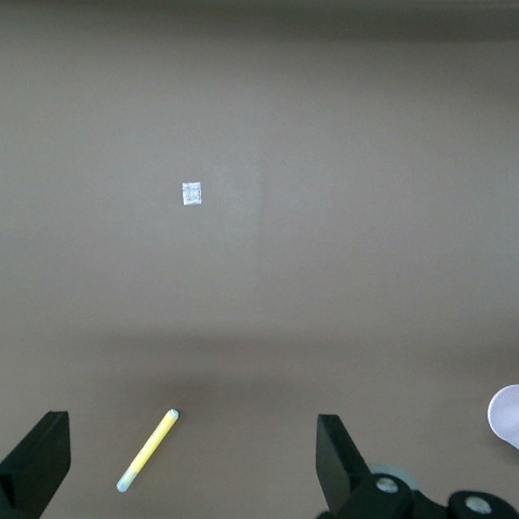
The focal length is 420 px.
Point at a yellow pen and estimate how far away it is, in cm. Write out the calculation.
Location: (147, 449)
Opposite edges: (119, 491), (176, 409)
Apparent size = √((176 - 119)² + (491 - 409)²) = 100 px
Real size ≈ 13.8 cm
Depth = focal length · real size / apparent size = 420 · 13.8 / 100 = 58.0 cm
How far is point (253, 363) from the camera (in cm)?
57.0
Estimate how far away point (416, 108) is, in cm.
55.8
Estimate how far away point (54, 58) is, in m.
0.55
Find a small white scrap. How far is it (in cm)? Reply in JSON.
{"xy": [190, 193], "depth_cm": 56.0}
